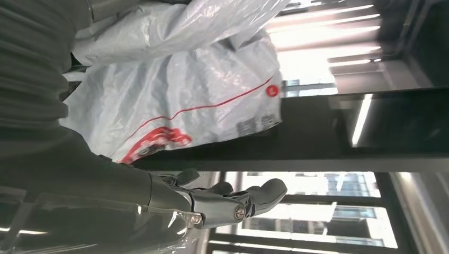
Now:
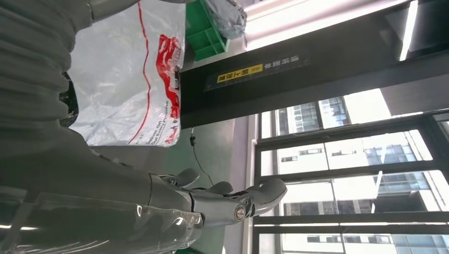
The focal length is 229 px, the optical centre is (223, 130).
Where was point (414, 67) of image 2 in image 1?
[358, 162]
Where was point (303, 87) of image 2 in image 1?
[261, 160]
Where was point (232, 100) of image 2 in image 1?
[193, 158]
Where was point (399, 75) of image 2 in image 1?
[345, 166]
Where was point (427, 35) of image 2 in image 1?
[372, 133]
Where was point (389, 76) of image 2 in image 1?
[337, 165]
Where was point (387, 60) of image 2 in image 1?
[337, 150]
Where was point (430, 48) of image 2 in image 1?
[372, 148]
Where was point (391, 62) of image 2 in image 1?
[340, 154]
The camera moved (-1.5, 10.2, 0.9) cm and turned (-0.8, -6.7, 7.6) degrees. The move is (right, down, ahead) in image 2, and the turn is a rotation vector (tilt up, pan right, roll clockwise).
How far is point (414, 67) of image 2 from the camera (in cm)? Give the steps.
In image 1: (358, 162)
Lens distortion: small
Without the rotation = (358, 162) rotated by (0.8, 6.7, -7.6) degrees = (400, 140)
Disparity in y = 140 − 67 = 73 px
Pixels from centre = 140 − 130 = 10 px
Depth = (focal length × move down − pixels from centre × move ahead) ÷ disparity = (229 × 10.2 − 10 × 0.9) ÷ 73 = (2335.8 − 9) ÷ 73 = 2326.8 ÷ 73 = 31.9 cm
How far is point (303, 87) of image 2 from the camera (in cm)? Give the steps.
In image 1: (261, 160)
Lens distortion: small
Without the rotation = (261, 160) rotated by (0.8, 6.7, -7.6) degrees = (293, 150)
Disparity in y = 150 − 87 = 63 px
Pixels from centre = 150 − 130 = 20 px
Depth = (focal length × move down − pixels from centre × move ahead) ÷ disparity = (229 × 10.2 − 20 × 0.9) ÷ 63 = (2335.8 − 18) ÷ 63 = 2317.8 ÷ 63 = 36.8 cm
